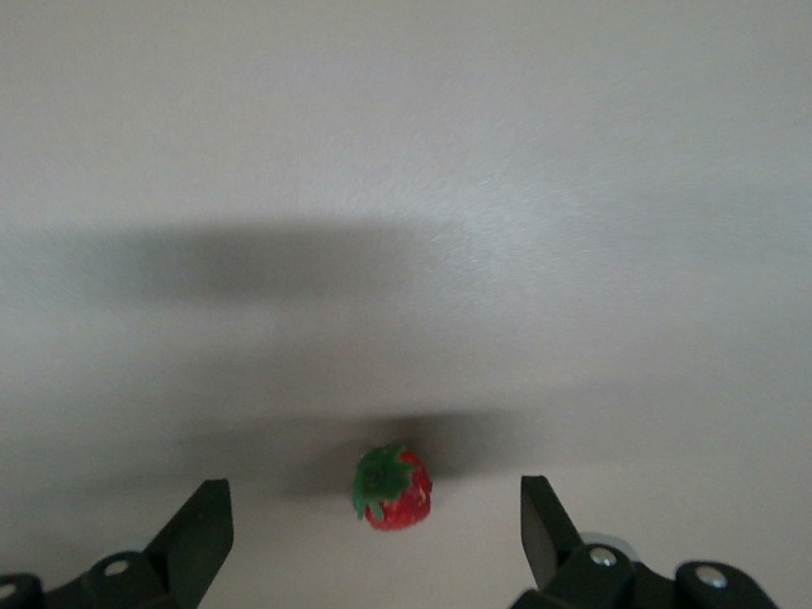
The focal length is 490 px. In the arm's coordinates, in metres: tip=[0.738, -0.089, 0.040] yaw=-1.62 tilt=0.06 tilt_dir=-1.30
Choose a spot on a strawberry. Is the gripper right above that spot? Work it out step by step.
Strawberry: pixel (393, 482)
Spot straight below the gripper: (376, 437)
Error right in the image ≈ 0.007 m
Error up in the image ≈ -0.011 m
Image right, in the arm's axes = (cos(yaw), sin(yaw)) = (cos(-1.62), sin(-1.62)) = (-0.049, -0.999)
Image up, in the arm's axes = (-sin(yaw), cos(yaw)) = (0.999, -0.049)
Move = error right × image right + error up × image up = 0.007 × (-0.049, -0.999) + (-0.011) × (0.999, -0.049) = (-0.011, -0.006) m
Target = tip + move = (0.738, -0.089) + (-0.011, -0.006) = (0.727, -0.095) m
Distance to move = √((-0.011)² + (-0.006)²) = 0.013 m
Lined up (within 0.02 m)? 0.013 < 0.02, so yes
